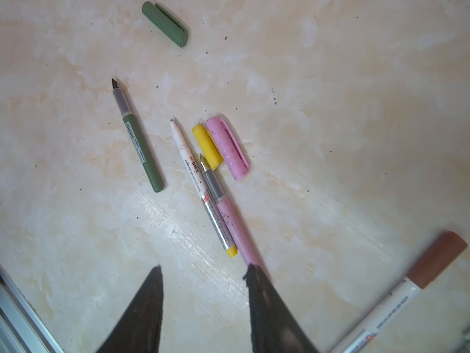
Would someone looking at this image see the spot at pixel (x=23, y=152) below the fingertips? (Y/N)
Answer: N
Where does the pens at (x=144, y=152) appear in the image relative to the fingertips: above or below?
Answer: above
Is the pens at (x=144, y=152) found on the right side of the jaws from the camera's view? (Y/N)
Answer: N
